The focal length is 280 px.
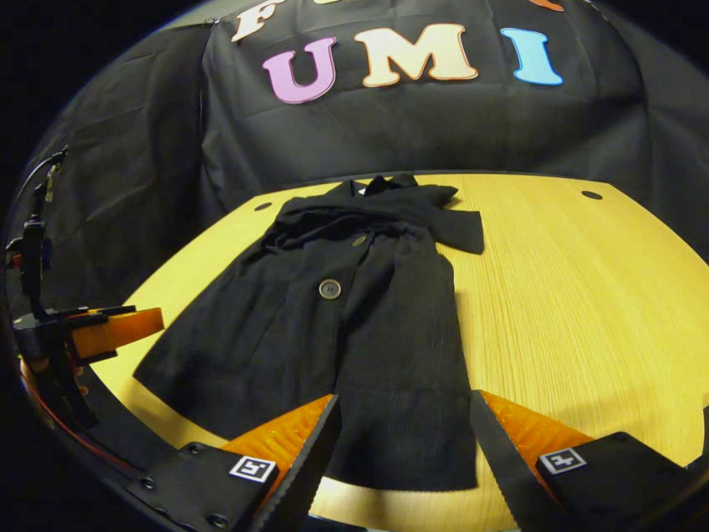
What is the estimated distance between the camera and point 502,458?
70 mm

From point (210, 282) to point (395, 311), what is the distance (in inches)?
12.31

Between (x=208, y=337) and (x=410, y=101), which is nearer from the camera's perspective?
(x=208, y=337)

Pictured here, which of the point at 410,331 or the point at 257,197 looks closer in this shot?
the point at 410,331

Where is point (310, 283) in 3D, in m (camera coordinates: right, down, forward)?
(-0.045, 0.019, 0.277)

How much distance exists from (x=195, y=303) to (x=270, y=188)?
32.35 inches

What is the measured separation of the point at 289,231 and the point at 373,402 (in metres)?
0.32

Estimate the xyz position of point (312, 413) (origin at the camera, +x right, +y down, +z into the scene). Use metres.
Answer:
(-0.024, 0.081, 0.117)

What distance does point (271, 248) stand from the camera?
0.41 meters

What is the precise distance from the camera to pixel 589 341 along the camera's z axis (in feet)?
0.53

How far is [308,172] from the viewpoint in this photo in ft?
3.16

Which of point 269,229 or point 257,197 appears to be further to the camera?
point 257,197

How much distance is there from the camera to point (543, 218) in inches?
14.39

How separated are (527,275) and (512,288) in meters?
0.03

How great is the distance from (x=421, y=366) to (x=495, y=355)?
61mm

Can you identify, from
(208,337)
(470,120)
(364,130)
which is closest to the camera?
(208,337)

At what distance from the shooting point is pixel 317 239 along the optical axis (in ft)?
1.28

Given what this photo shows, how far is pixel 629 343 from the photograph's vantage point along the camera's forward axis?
141mm

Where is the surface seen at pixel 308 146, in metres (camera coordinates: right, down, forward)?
(-0.174, -0.485, 0.898)

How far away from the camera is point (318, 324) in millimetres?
243

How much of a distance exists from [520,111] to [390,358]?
894 millimetres

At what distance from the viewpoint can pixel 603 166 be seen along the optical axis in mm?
595

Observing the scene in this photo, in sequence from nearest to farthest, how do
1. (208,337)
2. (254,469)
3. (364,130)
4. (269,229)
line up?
(254,469) < (208,337) < (269,229) < (364,130)
